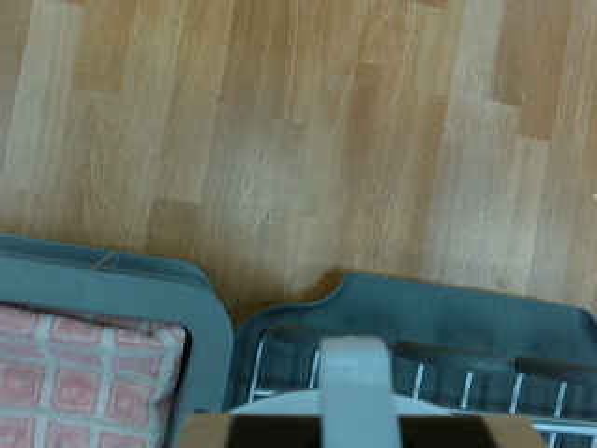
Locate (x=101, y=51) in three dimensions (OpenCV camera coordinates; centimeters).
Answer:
(-11.6, -9.7, 32.4)

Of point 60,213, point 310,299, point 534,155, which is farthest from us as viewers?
point 534,155

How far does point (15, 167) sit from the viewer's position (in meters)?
0.315

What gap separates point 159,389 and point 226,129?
0.545ft

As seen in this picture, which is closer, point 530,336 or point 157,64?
point 157,64

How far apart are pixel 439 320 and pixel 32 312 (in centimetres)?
23.1

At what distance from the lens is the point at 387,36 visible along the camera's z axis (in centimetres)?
36.5

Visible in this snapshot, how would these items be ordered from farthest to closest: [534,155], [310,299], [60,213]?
[534,155] > [310,299] > [60,213]

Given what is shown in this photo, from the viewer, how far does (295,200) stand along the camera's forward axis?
0.352 meters

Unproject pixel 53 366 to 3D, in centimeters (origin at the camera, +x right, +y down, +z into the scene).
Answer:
(-10.1, 5.7, 22.7)

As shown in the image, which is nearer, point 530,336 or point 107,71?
point 107,71

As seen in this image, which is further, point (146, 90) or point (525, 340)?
point (525, 340)

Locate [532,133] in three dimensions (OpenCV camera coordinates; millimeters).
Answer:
(153, -61, 391)

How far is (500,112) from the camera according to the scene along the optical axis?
0.385 meters

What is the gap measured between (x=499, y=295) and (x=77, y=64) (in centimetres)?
28.6

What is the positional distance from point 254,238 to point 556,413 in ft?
0.715

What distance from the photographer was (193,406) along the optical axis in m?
0.223

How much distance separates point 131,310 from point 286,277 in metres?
0.145

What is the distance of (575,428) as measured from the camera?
274 millimetres

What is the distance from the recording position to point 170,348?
21.8 centimetres

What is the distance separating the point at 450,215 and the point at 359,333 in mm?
102

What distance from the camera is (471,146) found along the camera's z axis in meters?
0.380

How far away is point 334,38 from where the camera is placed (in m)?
0.357
